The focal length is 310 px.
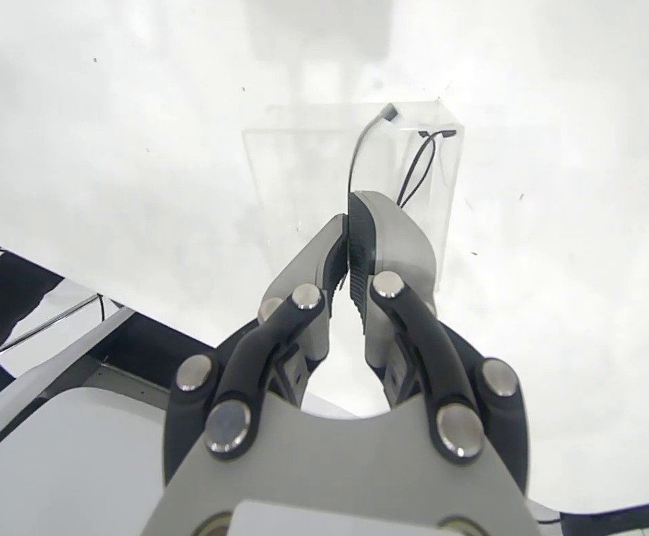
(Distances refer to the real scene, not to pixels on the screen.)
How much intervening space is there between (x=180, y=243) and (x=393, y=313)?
19.1cm

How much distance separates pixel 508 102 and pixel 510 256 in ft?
0.326

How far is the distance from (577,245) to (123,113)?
281mm

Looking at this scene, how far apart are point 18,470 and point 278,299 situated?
31.9 cm

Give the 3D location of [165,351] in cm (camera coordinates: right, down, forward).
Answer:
(-28.4, 14.1, 61.4)

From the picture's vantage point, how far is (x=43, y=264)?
26.4 cm

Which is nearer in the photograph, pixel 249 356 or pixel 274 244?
pixel 249 356

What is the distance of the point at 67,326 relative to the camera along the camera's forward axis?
4.308 ft

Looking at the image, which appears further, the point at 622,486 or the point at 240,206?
the point at 622,486

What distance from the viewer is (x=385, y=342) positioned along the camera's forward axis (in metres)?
0.090

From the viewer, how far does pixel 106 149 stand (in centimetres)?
18.4

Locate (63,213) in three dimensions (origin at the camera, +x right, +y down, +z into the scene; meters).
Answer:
(-0.182, -0.041, 0.224)

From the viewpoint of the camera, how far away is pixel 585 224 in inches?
6.62

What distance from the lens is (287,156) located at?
0.554ft

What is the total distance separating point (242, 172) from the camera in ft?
0.591

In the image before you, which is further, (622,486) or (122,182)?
(622,486)

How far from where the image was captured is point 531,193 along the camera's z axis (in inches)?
6.32
